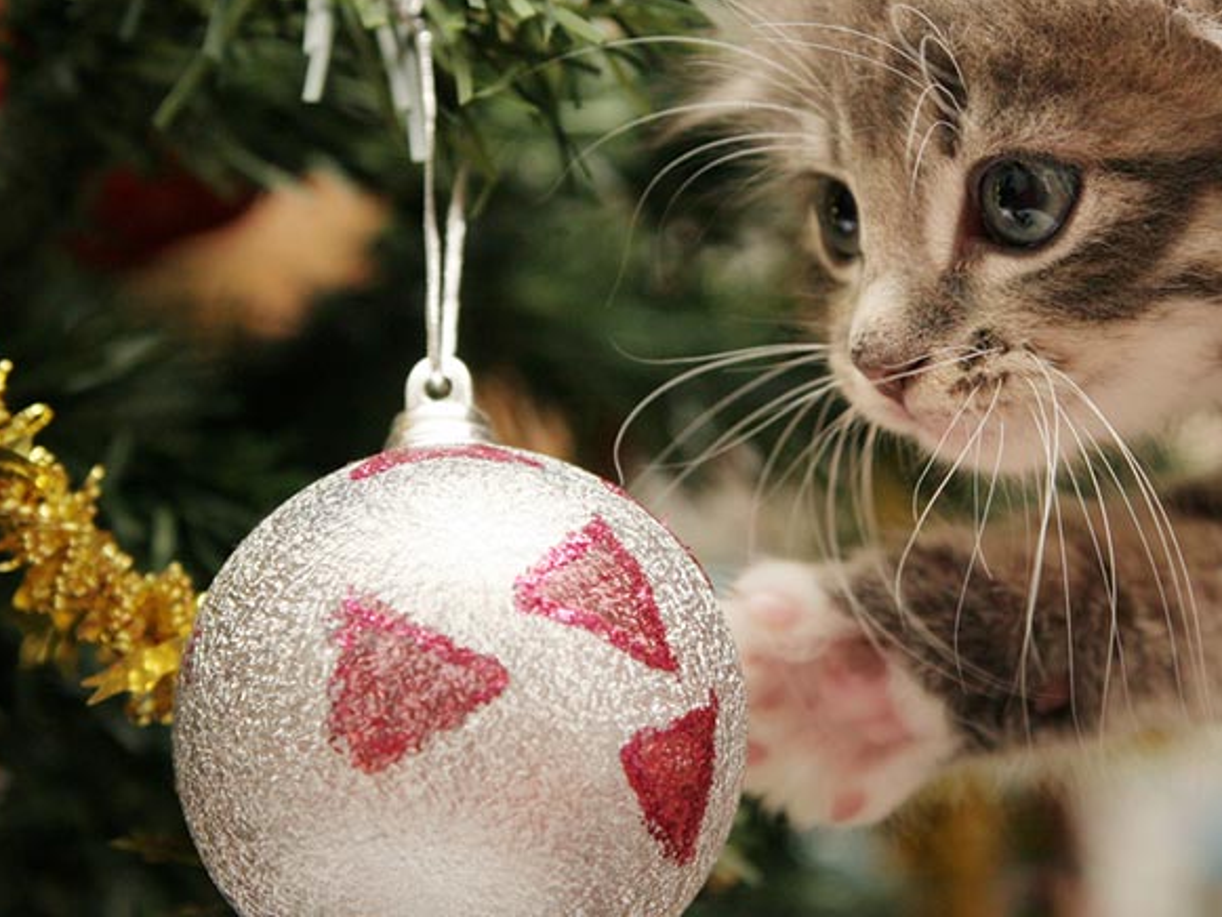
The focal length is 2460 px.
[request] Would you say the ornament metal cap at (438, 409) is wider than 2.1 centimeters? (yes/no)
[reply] No
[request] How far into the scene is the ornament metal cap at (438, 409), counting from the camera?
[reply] 27.4 centimeters
